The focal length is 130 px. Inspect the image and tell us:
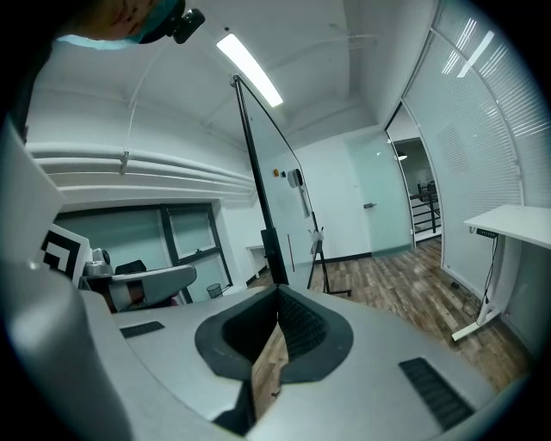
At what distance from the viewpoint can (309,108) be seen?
2.389 m

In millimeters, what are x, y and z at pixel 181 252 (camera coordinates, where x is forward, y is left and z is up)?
(1720, 1502, -502)

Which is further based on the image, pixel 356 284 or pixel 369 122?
pixel 369 122

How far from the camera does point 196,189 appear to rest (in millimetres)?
1882

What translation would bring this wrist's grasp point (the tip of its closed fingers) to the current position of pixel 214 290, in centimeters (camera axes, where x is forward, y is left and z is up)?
(166.8, 98.0, -104.5)

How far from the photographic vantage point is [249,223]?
2.957 metres

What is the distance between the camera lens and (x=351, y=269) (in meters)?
2.053

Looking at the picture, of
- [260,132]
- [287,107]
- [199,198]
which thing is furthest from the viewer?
[287,107]

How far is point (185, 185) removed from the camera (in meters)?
1.680

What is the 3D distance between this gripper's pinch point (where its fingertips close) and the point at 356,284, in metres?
2.044

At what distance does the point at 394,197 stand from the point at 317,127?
2.129m

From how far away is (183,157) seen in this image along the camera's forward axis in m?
1.624

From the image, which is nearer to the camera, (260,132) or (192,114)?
(260,132)

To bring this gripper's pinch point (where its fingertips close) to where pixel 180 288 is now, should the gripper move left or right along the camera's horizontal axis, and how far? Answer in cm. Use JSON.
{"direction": "left", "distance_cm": 9.9}

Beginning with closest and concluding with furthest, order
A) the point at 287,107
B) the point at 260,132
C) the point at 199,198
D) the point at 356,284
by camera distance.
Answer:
the point at 260,132 < the point at 356,284 < the point at 199,198 < the point at 287,107

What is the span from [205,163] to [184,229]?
1186 mm

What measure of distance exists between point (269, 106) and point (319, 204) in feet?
7.153

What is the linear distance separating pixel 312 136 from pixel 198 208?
2.750m

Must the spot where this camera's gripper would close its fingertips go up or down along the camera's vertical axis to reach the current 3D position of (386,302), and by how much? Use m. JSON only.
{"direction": "down", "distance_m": 0.850}

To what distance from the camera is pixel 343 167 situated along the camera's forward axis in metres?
2.234

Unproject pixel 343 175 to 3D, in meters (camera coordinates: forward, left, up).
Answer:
(2.249, -1.258, 0.863)

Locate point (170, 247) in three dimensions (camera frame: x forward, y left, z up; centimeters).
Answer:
(157.4, 157.1, -39.8)

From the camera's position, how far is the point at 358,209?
7.264ft

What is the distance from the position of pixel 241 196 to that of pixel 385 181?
9.703 ft

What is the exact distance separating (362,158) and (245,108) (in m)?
2.551

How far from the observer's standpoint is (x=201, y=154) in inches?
76.35
